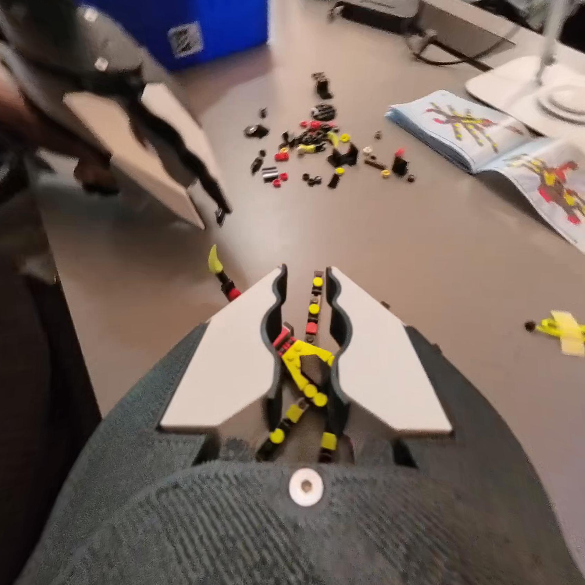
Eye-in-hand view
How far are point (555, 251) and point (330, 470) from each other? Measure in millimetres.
Around 306 mm
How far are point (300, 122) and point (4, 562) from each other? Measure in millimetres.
Around 421 mm
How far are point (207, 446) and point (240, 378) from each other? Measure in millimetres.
Around 18 mm
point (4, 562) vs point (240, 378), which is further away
Point (4, 562)
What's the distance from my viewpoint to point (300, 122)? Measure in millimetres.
Around 343 mm
